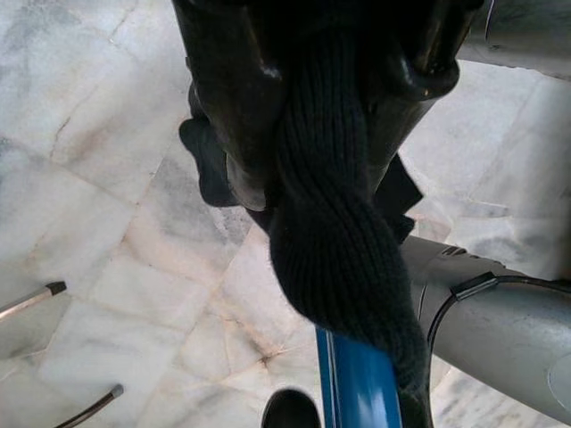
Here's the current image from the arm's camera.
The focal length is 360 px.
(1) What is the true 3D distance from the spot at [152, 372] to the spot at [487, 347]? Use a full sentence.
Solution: The spot at [487, 347] lies at a distance from the spot at [152, 372] of about 90.0cm.
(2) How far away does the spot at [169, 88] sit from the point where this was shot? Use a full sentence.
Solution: Seen from the camera, the spot at [169, 88] lies at a depth of 74.6cm.
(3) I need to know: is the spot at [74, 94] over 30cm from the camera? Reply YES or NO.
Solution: YES
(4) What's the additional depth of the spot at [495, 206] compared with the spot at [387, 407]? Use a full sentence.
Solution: With the spot at [387, 407] set to zero depth, the spot at [495, 206] sits at 88.6cm.
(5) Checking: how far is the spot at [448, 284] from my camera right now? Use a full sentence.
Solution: In this image, the depth of the spot at [448, 284] is roughly 28.5cm.
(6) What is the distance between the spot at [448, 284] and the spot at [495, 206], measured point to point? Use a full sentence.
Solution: The Euclidean distance from the spot at [448, 284] to the spot at [495, 206] measures 80.8cm.
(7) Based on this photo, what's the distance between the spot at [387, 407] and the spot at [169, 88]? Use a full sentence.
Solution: The spot at [387, 407] and the spot at [169, 88] are 78.4cm apart.
